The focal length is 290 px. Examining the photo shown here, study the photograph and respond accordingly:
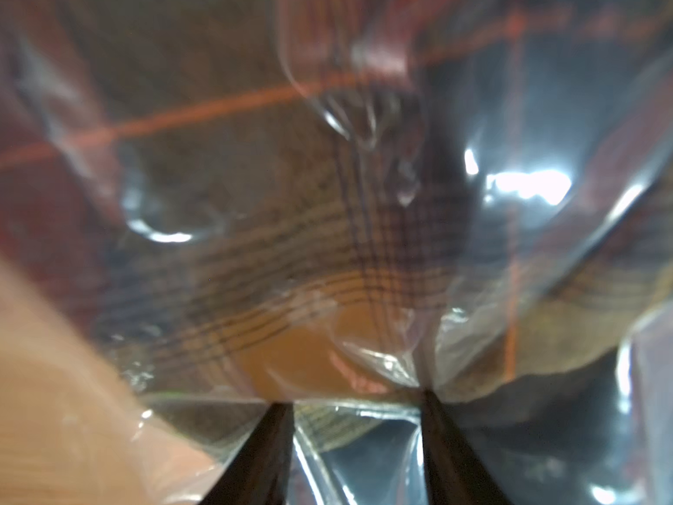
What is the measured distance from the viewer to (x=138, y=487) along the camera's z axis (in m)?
0.133

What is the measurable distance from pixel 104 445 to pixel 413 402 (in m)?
0.127

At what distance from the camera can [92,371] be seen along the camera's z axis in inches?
4.69

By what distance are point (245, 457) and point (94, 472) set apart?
107mm

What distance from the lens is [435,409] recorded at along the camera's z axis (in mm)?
86

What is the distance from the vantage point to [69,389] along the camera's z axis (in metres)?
0.121

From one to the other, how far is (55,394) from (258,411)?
0.077 meters

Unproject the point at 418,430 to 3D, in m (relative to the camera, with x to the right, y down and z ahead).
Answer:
(0.032, 0.064, 0.114)

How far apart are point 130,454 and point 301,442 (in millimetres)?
73

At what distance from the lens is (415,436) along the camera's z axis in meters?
0.117

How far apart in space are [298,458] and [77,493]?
3.76 inches

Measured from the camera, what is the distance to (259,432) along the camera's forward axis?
77 millimetres

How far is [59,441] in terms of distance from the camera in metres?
0.125

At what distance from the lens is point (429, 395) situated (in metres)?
0.095

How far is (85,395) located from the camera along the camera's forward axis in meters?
0.121

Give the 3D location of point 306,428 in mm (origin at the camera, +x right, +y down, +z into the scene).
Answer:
(-11, 64, 116)

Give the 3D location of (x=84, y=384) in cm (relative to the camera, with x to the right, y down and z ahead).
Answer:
(-9.7, 4.7, 12.0)
